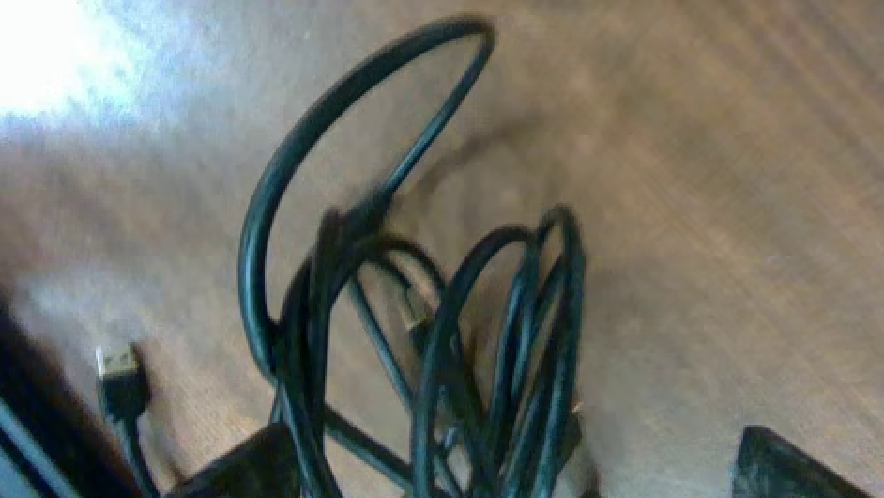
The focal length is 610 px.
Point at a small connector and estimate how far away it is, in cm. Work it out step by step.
Location: (124, 393)
Endpoints: (120, 348), (127, 421)
Size in pixels = sqrt((127 - 120)**2 + (421 - 348)**2) = 73 px
Real size ~ 3.2 cm
Depth = focal length * real size / size in pixels = 610 * 3.2 / 73 = 26.7 cm
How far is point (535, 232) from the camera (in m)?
0.25
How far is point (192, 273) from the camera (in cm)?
26.4
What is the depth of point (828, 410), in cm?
23.9
